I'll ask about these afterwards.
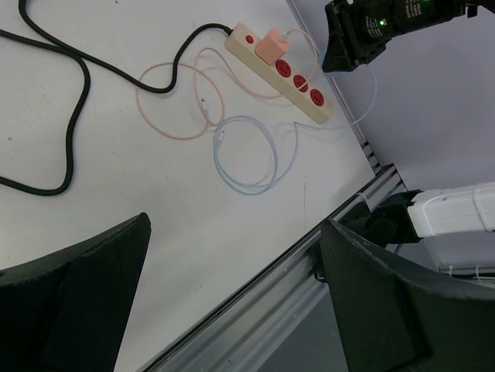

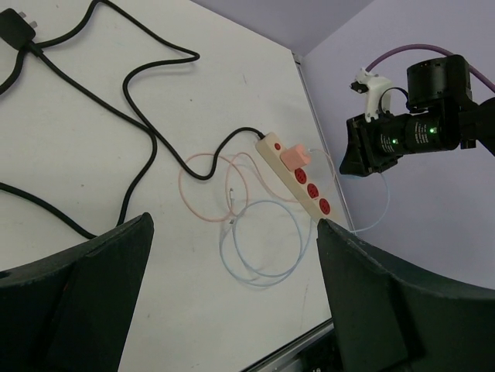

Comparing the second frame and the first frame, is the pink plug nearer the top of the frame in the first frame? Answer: yes
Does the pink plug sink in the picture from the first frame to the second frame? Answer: yes
